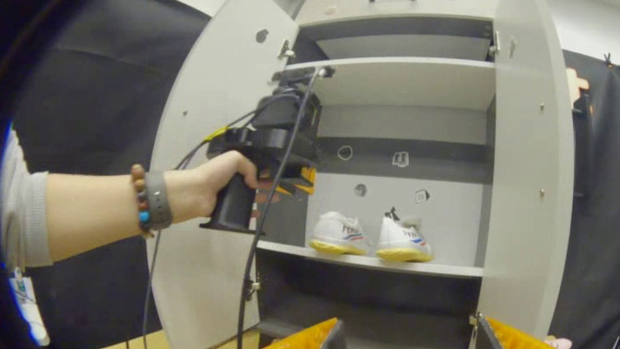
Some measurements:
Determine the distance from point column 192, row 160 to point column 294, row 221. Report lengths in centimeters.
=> 41.5 centimeters
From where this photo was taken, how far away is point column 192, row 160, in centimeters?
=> 44.7 centimeters
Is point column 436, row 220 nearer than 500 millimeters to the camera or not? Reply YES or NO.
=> NO
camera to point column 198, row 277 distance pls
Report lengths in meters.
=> 0.439 meters
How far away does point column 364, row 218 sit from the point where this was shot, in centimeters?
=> 77.4 centimeters
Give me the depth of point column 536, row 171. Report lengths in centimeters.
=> 21.1 centimeters
